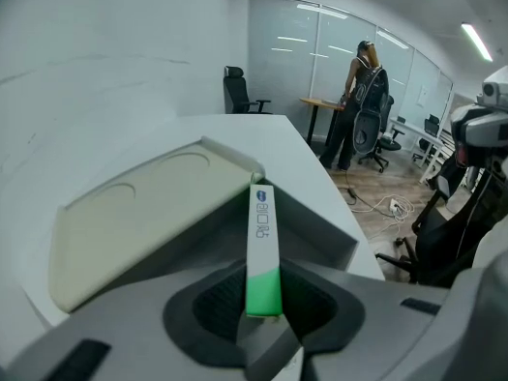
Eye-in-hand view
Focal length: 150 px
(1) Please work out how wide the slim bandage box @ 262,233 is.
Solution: Best guess: 0.022 meters.
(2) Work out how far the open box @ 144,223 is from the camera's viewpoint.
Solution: 0.099 meters or so.
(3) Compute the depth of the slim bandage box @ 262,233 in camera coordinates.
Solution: Estimated at 0.111 meters.
